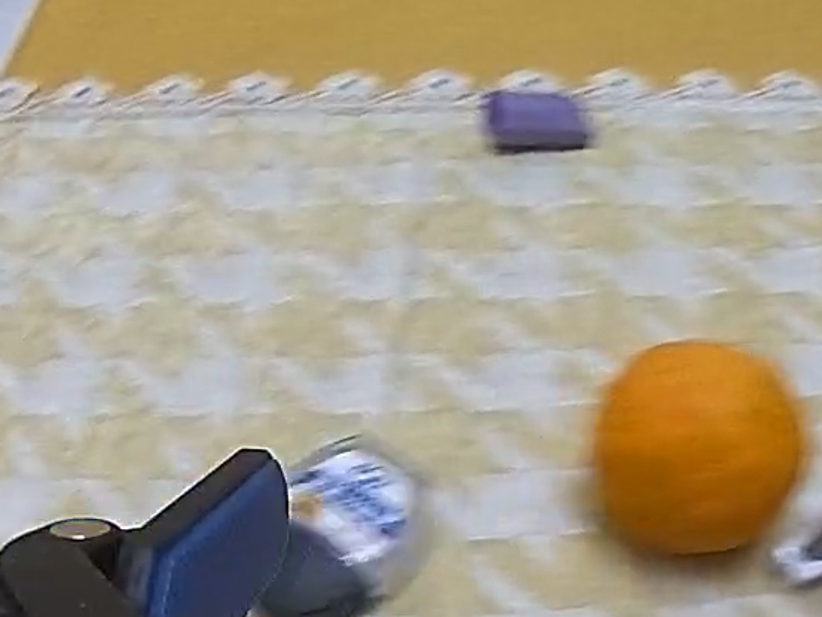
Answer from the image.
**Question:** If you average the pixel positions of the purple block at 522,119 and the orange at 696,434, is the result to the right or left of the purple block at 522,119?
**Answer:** right

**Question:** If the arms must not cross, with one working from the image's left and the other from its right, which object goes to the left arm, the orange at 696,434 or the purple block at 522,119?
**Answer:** the purple block

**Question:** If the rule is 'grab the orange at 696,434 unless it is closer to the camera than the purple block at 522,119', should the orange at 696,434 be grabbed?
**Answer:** no

